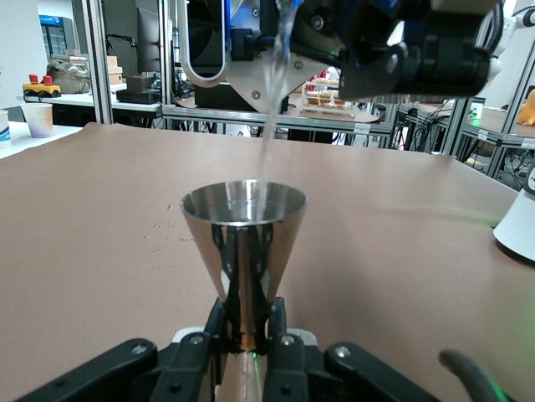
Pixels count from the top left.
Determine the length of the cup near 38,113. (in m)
Approximately 0.093 m
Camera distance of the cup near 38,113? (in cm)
Approximately 89.6 cm
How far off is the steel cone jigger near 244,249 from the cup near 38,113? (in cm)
Approximately 105.4 cm
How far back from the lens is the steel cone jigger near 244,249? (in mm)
Approximately 103 mm
